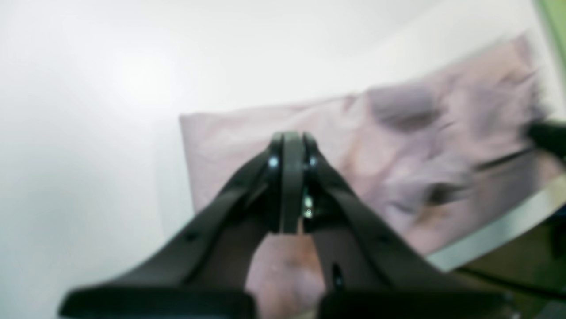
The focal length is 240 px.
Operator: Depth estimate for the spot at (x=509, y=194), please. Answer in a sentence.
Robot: Seen from the camera, the spot at (x=509, y=194) lies at a depth of 26.4 cm.
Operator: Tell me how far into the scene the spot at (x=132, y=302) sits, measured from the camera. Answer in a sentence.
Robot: The spot at (x=132, y=302) appears at a camera distance of 3.8 cm.
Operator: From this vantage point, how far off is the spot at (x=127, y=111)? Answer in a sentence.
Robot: The depth of the spot at (x=127, y=111) is 16.9 cm.
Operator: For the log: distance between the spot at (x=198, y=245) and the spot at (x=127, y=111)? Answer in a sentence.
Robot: The straight-line distance between the spot at (x=198, y=245) and the spot at (x=127, y=111) is 15.3 cm.
